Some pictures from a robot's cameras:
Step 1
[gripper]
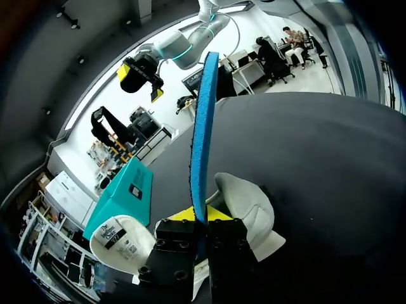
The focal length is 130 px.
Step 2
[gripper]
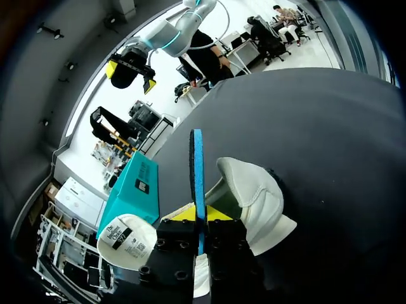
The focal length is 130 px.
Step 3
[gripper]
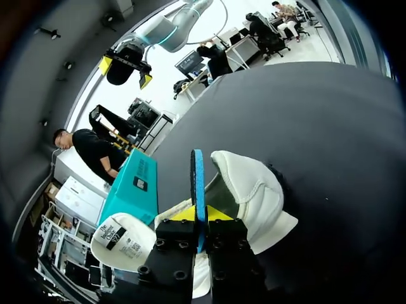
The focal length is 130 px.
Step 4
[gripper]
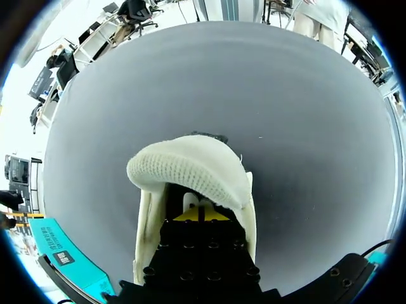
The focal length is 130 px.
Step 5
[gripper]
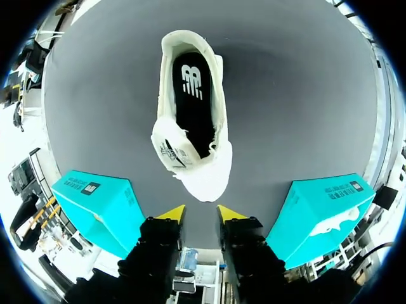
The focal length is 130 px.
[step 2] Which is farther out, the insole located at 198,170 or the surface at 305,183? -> The surface at 305,183
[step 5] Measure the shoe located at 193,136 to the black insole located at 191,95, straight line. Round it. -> 7 centimetres
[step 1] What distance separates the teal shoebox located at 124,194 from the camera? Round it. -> 35 centimetres
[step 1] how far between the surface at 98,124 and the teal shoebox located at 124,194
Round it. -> 220 centimetres
